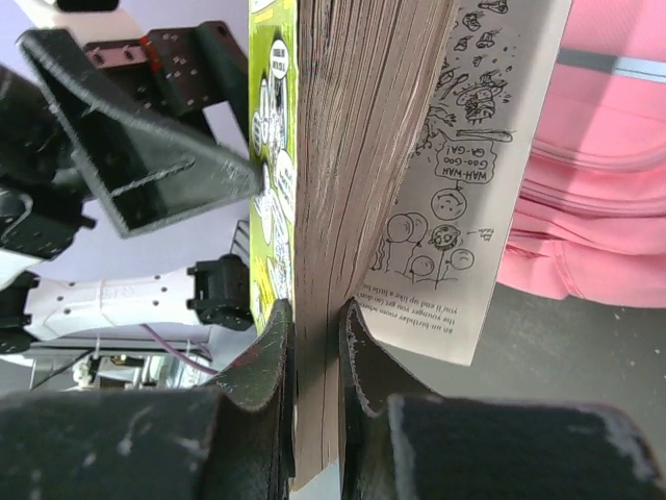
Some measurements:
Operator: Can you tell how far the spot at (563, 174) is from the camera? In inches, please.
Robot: 9.9 in
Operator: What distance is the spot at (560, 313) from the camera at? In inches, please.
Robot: 11.5 in
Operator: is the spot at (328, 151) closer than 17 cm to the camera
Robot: yes
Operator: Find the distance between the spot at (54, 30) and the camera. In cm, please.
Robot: 18.4 cm
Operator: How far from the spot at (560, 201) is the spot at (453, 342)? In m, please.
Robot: 0.150 m
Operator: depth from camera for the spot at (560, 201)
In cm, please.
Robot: 25.4 cm
